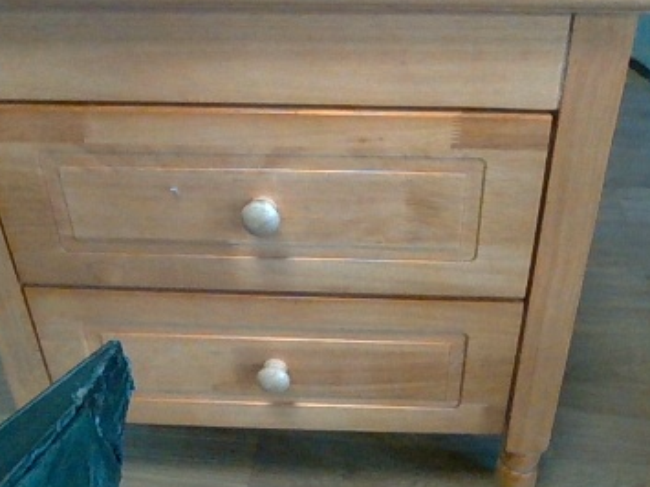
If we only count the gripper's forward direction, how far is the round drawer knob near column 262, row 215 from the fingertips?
350 millimetres
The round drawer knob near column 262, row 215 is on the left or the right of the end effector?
left
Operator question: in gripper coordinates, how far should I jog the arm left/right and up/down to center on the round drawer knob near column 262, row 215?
left by 72 millimetres, down by 192 millimetres
